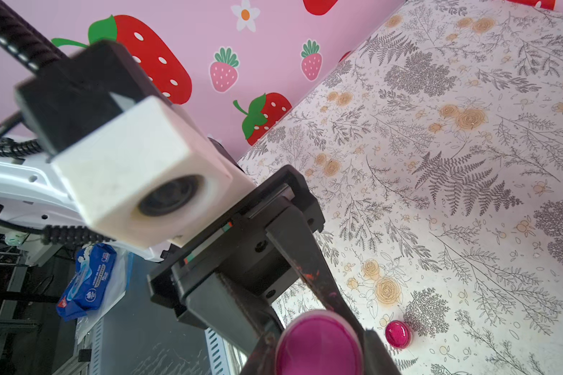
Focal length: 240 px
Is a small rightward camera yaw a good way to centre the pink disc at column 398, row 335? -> yes
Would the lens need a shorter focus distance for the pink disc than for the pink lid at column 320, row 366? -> no
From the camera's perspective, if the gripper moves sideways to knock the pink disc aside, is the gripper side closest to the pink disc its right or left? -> right
